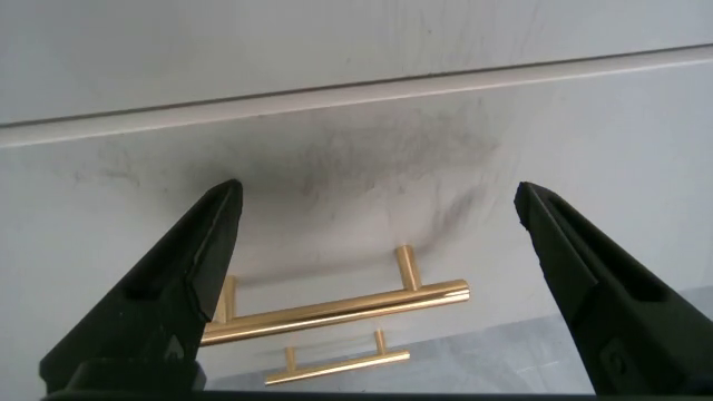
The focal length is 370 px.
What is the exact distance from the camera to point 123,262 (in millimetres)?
154

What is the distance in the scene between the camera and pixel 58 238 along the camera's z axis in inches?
5.53

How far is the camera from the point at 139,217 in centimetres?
13.9

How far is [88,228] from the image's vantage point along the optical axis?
0.457 feet

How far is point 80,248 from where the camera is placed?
146mm

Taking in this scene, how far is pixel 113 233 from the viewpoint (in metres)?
0.142

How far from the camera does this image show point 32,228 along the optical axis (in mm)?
135

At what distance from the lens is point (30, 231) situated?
0.136m
